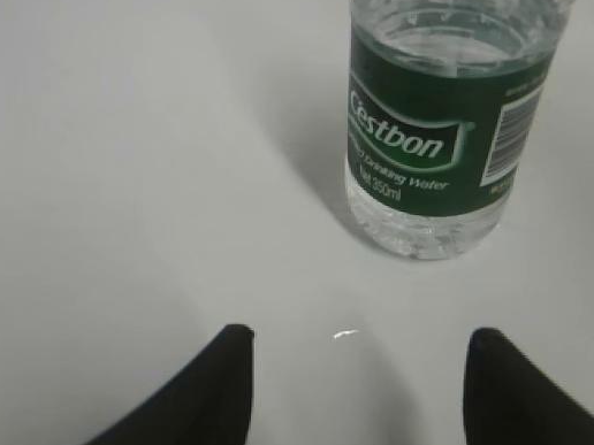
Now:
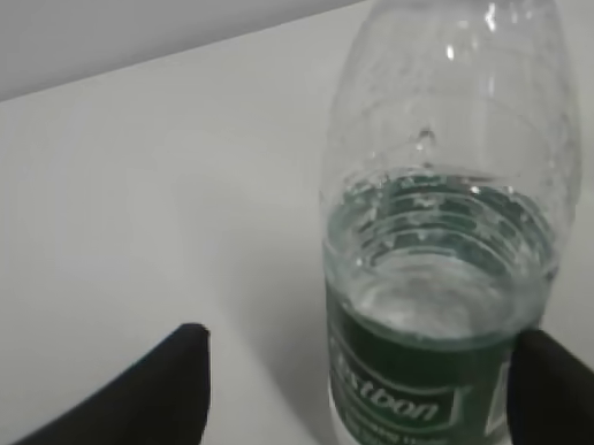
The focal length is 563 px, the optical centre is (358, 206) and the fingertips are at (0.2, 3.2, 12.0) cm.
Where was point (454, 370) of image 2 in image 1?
[460, 103]
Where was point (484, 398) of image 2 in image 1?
[484, 140]
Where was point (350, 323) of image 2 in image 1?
[371, 59]
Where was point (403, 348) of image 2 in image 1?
[418, 75]
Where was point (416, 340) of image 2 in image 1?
[428, 66]
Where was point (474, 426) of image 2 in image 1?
[473, 169]
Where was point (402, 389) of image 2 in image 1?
[412, 123]
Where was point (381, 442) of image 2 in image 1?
[389, 186]
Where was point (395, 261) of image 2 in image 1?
[417, 37]
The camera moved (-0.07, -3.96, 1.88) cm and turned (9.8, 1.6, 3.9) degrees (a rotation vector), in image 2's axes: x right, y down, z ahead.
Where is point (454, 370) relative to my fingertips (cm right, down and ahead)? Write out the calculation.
In image 1: (460, 103)
Lens distortion: small
Without the rotation = (460, 103) rotated by (-9.8, -1.6, -3.9) degrees = (438, 195)
Parallax in y = 195 − 370 = -175 px
Pixels from centre = 195 − 206 = -11 px
Depth = (focal length × move down − pixels from centre × move ahead) ÷ parallax = (563 × (-3.96) − (-11) × 1.88) ÷ (-175) = (-2229.48 − (-20.68)) ÷ (-175) = -2208.8 ÷ (-175) = 12.6 cm
Right of the camera = (x − centre x) × depth ÷ focal length = (454 − 358) × 12.6 ÷ 563 = 2.1 cm
Down from the camera = (y − centre y) × depth ÷ focal length = (370 − 206) × 12.6 ÷ 563 = 3.7 cm
From the fingertips = (right, down, depth) − fingertips = (2.1, 3.7, 12.6) − (0.2, 3.2, 12.0) = (1.9, 0.5, 0.6) cm
If I closed now, would that point be between the fingertips? yes
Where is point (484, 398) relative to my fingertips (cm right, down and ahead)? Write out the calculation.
In image 1: (484, 140)
Lens distortion: small
Without the rotation = (484, 140) rotated by (-9.8, -1.6, -3.9) degrees = (465, 229)
Parallax in y = 229 − 398 = -169 px
Pixels from centre = 229 − 206 = 23 px
Depth = (focal length × move down − pixels from centre × move ahead) ÷ parallax = (563 × (-3.96) − 23 × 1.88) ÷ (-169) = (-2229.48 − 43.24) ÷ (-169) = -2272.72 ÷ (-169) = 13.4 cm
Right of the camera = (x − centre x) × depth ÷ focal length = (484 − 358) × 13.4 ÷ 563 = 3.0 cm
Down from the camera = (y − centre y) × depth ÷ focal length = (398 − 206) × 13.4 ÷ 563 = 4.6 cm
From the fingertips = (right, down, depth) − fingertips = (3.0, 4.6, 13.4) − (0.2, 3.2, 12.0) = (2.8, 1.4, 1.4) cm
If I closed now, would that point be between the fingertips? maybe
